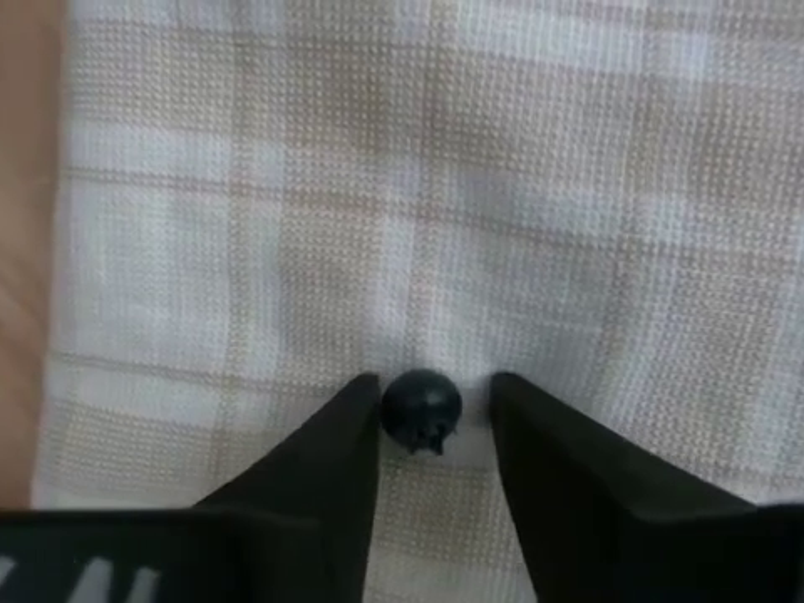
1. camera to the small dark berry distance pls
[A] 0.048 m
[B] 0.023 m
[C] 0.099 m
[C] 0.099 m
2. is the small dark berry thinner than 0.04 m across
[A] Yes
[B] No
[A] Yes
